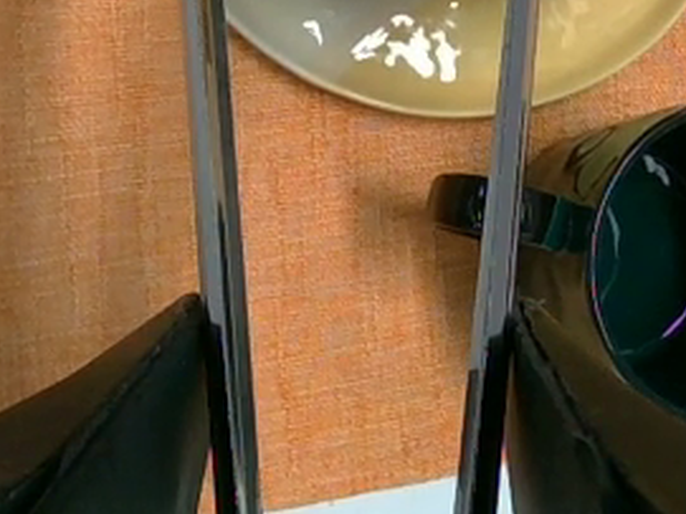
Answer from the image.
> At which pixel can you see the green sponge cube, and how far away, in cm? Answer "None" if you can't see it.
None
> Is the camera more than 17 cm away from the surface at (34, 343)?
yes
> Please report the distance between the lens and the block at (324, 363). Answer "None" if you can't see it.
None
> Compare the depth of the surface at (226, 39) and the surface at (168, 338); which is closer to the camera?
the surface at (168, 338)
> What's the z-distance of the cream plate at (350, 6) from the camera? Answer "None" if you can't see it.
Roughly 30.4 cm.
